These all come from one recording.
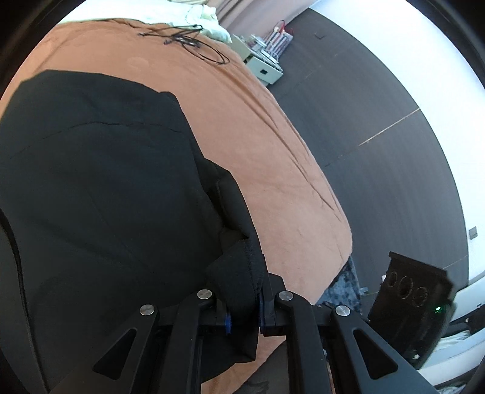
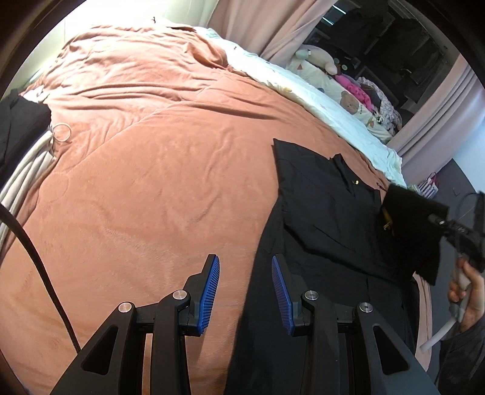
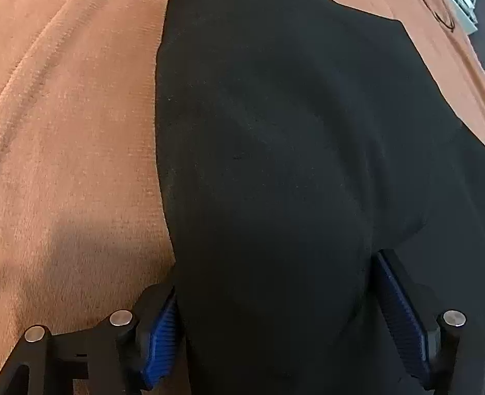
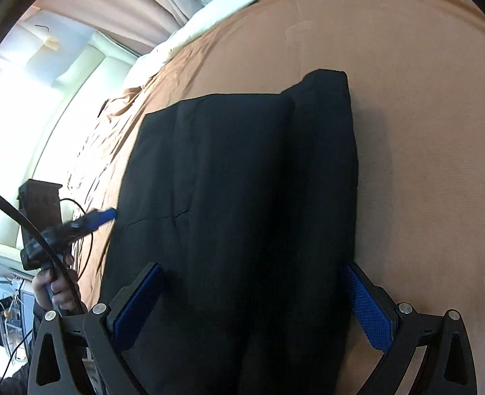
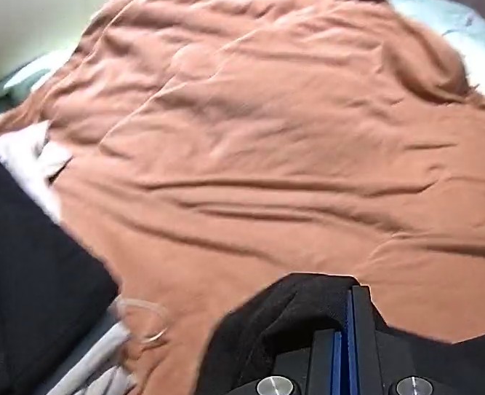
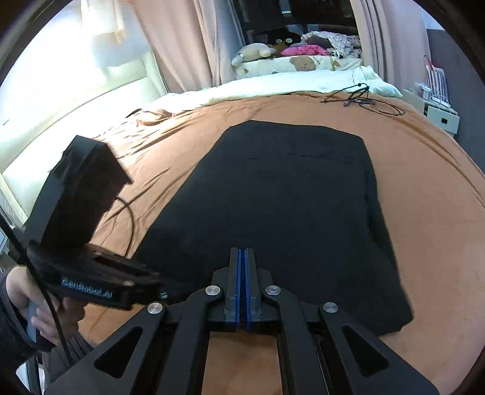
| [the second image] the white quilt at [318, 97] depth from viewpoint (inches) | 31.9 |
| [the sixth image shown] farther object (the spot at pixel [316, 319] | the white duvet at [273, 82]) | white duvet at [273, 82] |
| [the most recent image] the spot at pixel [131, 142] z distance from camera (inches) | 28.8 |
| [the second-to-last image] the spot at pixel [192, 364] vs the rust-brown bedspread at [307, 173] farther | rust-brown bedspread at [307, 173] |
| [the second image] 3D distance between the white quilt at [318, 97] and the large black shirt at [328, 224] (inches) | 32.7 |
